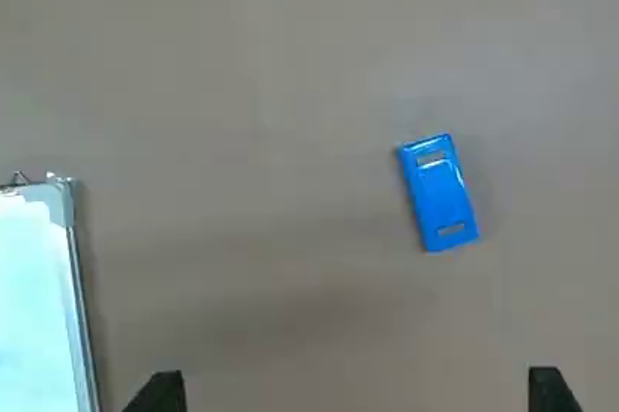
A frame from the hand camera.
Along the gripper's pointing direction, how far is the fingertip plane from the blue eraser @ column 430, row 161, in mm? 411 millimeters.
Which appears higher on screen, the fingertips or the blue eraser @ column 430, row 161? The blue eraser @ column 430, row 161.
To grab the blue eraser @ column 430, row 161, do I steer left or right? Right.
